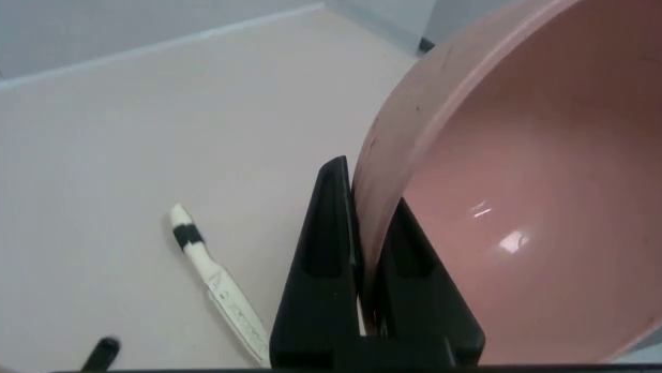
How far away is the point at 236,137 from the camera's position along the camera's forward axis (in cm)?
49.4

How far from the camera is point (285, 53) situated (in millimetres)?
686

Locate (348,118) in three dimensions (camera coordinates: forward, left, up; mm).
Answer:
(580, -29, 113)

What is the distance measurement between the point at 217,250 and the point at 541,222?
1.020 ft

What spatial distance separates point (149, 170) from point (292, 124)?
21.5 cm

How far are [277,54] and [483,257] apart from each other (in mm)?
623

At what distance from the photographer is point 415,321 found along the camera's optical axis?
0.065m

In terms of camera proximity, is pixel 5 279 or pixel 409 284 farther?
pixel 5 279

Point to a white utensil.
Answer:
(217, 292)

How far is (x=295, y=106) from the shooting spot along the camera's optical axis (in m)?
0.572

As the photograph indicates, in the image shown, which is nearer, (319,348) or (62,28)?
(319,348)

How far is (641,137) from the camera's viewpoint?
5.11 inches

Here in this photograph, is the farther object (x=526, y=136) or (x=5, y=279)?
(x=5, y=279)

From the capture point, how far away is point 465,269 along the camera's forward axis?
0.149 m

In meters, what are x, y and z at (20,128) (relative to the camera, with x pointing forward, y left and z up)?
(0.428, 0.391, 0.074)

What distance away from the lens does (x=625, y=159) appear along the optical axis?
136 millimetres

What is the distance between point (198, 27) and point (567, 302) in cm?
70.1

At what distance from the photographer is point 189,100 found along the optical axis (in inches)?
20.77
